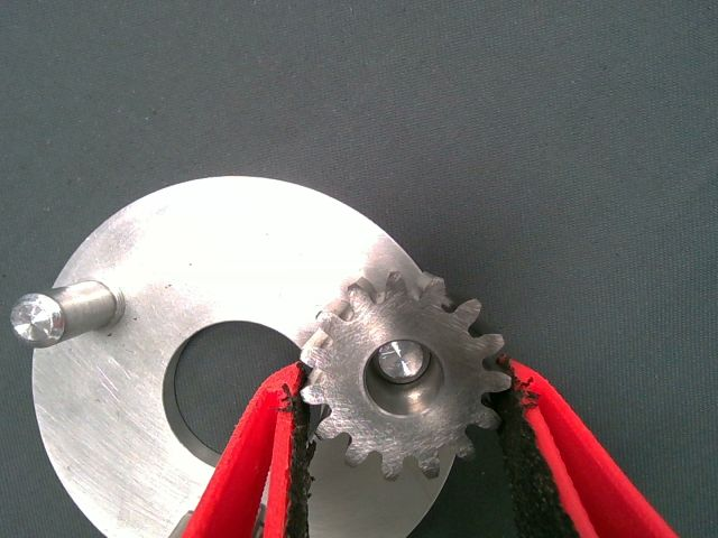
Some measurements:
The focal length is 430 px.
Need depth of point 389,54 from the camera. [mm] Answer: That's 127 mm.
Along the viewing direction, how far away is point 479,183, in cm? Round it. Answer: 13 cm, roughly.
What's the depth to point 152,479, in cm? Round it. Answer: Depth: 14 cm.
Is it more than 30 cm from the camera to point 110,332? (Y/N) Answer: N
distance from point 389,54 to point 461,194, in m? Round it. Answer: Approximately 0.05 m.
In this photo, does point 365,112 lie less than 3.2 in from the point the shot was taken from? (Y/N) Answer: N
